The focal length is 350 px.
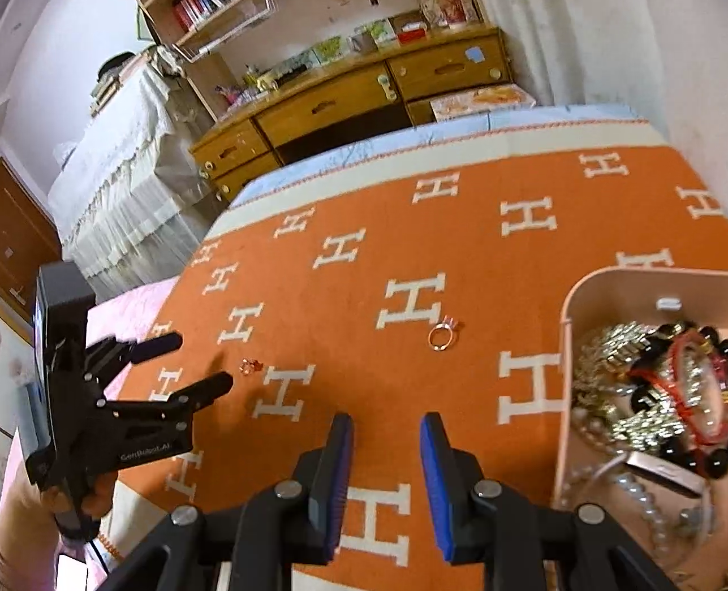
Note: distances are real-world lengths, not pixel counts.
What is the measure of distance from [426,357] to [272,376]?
0.121 metres

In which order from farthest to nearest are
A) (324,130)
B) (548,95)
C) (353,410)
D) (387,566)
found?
(324,130) → (548,95) → (353,410) → (387,566)

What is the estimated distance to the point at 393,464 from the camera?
0.172 meters

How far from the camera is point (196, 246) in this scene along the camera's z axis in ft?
4.667

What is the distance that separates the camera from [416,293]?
0.813 feet

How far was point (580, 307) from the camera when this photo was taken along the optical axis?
0.471 ft

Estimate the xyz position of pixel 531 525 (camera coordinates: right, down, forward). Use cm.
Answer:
(3.7, 5.0, 5.7)

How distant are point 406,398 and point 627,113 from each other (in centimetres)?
45.2

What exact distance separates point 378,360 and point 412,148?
0.308 meters

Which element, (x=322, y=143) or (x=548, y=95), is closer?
(x=548, y=95)

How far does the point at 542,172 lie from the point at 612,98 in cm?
29.6

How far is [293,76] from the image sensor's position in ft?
4.240

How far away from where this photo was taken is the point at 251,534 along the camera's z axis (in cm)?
5.8

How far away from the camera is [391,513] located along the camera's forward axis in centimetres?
15.3

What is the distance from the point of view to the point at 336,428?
0.105 metres

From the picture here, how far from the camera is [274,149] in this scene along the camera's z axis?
1.159 m

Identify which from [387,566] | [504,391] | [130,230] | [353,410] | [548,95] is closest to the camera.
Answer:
[387,566]

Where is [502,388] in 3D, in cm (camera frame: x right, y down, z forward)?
(7.6, 5.0, 17.4)

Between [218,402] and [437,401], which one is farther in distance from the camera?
[218,402]

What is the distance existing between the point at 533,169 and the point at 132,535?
515 mm

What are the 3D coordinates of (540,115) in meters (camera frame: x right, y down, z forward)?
(0.226, -0.247, 0.371)

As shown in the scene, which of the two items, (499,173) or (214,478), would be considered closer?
(214,478)

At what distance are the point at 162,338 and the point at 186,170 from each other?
1302 mm
